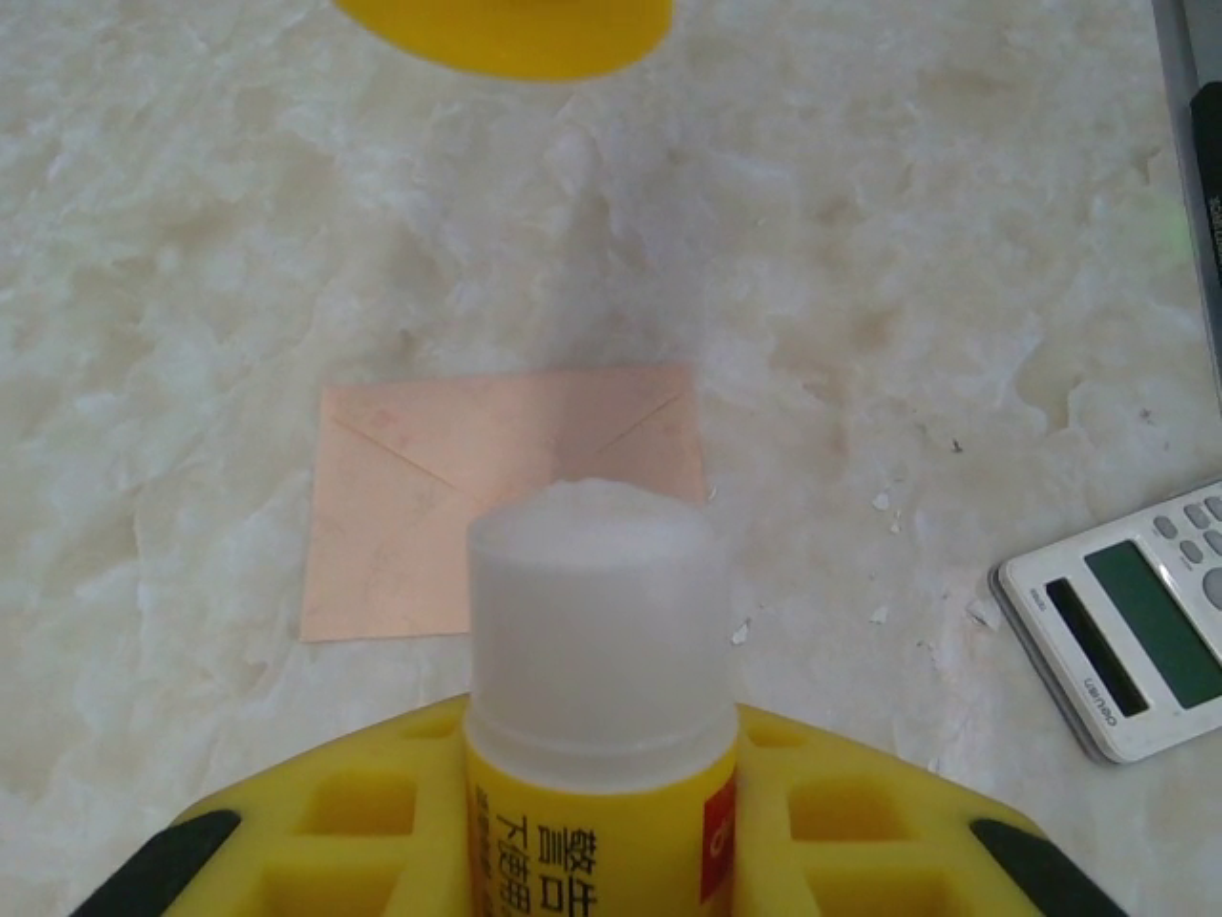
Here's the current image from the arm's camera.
Input: Going straight to the white calculator from the envelope, does the wrist move toward the image's right or left side?
1: left
2: right
Output: 2
Input: Which way should a wrist camera swing, right or left, to re-center its view from the white calculator to the envelope?
1: right
2: left
Output: 2
Input: When painting this scene from back to front, would the envelope be painted after the white cap at <600, 597>?
1: no
2: yes
Output: 1
